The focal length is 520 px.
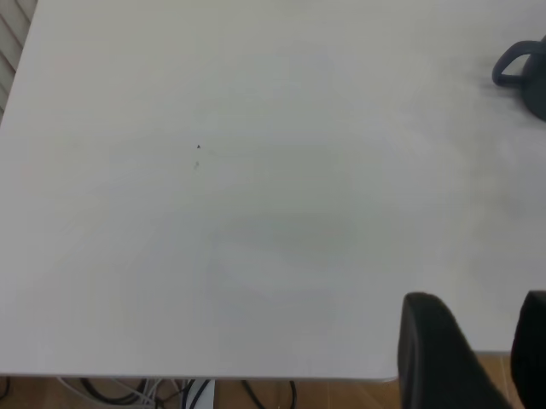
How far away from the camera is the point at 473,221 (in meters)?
0.508

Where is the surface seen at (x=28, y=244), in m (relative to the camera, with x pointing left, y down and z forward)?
(0.242, 0.033, 0.511)

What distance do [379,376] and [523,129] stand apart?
0.998ft

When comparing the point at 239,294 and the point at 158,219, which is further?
the point at 158,219

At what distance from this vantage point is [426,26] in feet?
2.053

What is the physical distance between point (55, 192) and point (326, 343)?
0.311m

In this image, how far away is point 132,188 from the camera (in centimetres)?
53.6

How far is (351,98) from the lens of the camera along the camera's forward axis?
1.906 feet

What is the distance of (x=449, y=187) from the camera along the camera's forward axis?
526 millimetres

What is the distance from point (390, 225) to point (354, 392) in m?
0.805

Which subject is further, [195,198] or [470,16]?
[470,16]

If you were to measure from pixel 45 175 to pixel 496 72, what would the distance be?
0.488 m

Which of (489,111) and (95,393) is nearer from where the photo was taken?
(489,111)

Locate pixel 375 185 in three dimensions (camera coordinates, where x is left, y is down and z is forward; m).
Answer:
(-0.098, -0.026, 0.529)

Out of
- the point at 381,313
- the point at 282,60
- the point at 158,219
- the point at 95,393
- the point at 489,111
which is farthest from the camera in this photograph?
the point at 95,393

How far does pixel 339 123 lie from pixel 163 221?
0.702 ft

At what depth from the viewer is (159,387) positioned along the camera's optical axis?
3.976ft

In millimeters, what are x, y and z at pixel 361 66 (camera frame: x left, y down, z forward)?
(-94, -165, 601)

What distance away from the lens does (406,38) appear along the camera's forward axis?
0.618 m

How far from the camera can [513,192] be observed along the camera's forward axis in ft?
1.711

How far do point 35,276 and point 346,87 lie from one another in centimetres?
37.7

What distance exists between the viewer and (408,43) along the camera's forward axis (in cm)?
61.5

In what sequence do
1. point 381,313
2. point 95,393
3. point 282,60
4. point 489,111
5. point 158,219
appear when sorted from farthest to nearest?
point 95,393
point 282,60
point 489,111
point 158,219
point 381,313
